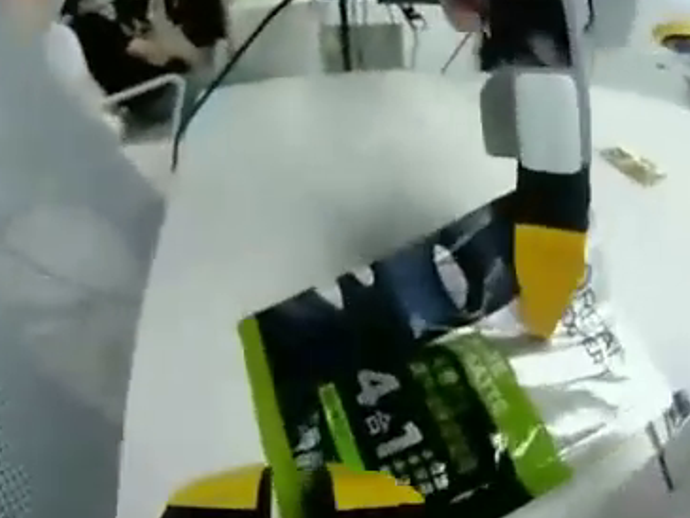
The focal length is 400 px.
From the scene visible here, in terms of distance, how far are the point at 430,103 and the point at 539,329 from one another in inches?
12.75

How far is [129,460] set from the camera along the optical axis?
11.8cm

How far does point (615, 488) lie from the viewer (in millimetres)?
107

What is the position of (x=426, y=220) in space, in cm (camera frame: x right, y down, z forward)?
(4.8, -2.3, 23.1)

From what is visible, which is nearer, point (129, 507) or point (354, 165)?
point (129, 507)

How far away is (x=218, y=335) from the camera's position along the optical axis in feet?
0.541

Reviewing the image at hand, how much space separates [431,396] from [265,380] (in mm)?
62

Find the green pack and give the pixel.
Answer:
(409, 413)

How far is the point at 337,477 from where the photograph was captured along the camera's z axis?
0.094 meters

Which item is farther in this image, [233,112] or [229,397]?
[233,112]

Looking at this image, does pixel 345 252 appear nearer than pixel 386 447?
No

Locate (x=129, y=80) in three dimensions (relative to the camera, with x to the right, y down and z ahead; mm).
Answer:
(-730, -648, 1161)

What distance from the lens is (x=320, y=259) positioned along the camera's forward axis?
20.4 centimetres

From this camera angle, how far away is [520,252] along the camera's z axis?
0.425 feet

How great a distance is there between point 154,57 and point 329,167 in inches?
54.57

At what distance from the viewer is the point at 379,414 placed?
128 mm

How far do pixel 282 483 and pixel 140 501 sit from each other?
2.02 inches

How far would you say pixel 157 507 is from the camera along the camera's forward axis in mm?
105
